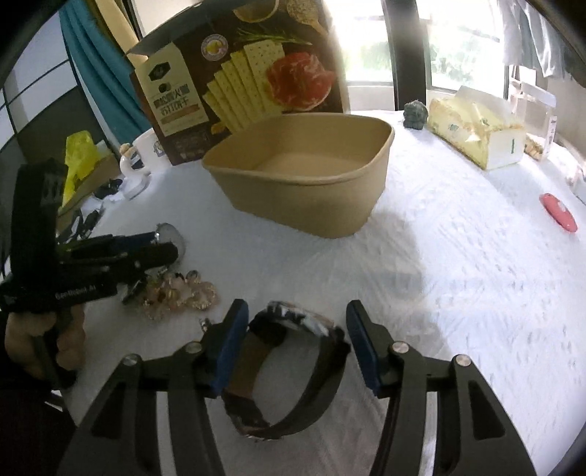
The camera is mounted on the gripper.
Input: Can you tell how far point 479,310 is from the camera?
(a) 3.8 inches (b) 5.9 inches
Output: a
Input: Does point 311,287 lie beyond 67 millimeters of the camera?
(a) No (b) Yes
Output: b
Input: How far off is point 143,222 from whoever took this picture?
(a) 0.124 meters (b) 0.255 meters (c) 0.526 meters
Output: b
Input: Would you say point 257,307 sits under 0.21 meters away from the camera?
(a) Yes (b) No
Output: a
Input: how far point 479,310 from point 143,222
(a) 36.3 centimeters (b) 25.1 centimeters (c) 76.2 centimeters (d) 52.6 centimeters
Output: a
